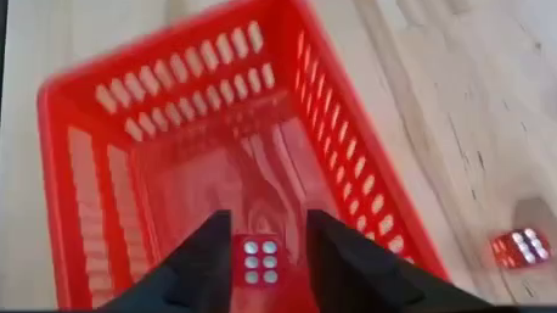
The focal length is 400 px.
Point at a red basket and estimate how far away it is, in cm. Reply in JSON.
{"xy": [211, 121], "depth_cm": 19.9}
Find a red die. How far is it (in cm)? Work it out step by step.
Pixel: (522, 246)
Endpoints: (515, 230), (526, 265)
Size in pixels = sqrt((526 - 515)^2 + (265 - 230)^2) = 37 px
True size ≈ 1.2 cm
Distance from the camera = focal length * true size / size in pixels = 400 * 1.2 / 37 = 13.0 cm
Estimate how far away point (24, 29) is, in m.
0.26
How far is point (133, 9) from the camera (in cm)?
24.6
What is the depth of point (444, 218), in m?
0.16
